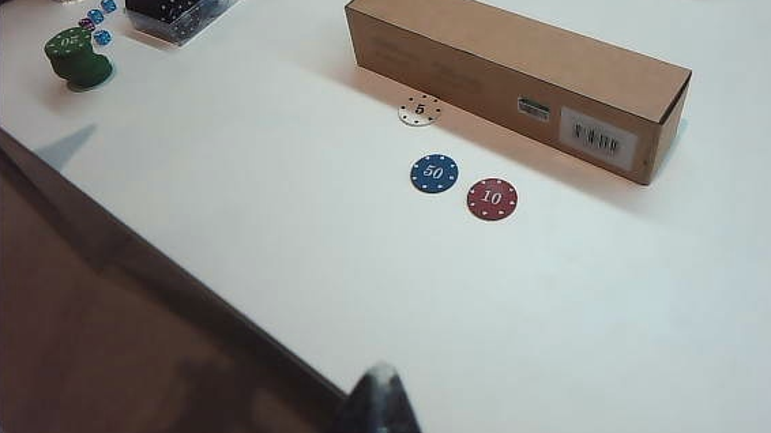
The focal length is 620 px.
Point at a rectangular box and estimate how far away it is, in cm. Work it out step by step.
Position in the image: (525, 71)
Endpoints: (494, 121), (527, 17)
Apparent span = √((527 - 494)² + (121 - 17)²) = 109 px
Actual span ≈ 9.0 cm
Distance = focal length × actual span / apparent span = 620 × 9.0 / 109 = 51.2 cm
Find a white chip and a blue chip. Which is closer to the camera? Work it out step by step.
White chip: at (420, 110), depth ≈ 54.7 cm
Blue chip: at (432, 173), depth ≈ 49.7 cm
Comparison: 49.7 < 54.7
Closer: blue chip
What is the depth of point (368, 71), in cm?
59.1
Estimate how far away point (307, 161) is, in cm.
52.0
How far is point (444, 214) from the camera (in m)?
0.470
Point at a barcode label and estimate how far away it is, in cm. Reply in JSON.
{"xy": [595, 136], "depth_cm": 46.8}
